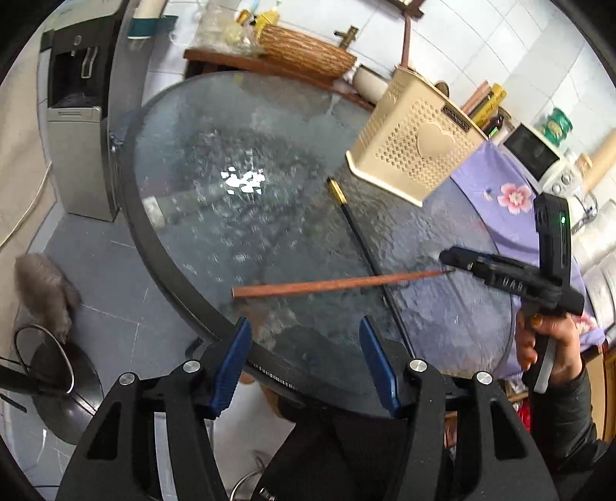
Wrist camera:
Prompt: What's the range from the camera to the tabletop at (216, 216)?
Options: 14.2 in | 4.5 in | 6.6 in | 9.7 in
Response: 6.6 in

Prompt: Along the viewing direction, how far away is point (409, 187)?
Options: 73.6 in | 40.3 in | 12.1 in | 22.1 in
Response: 12.1 in

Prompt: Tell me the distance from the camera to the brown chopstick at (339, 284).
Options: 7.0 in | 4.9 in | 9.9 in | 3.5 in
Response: 7.0 in

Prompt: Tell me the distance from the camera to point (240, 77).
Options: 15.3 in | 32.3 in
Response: 15.3 in

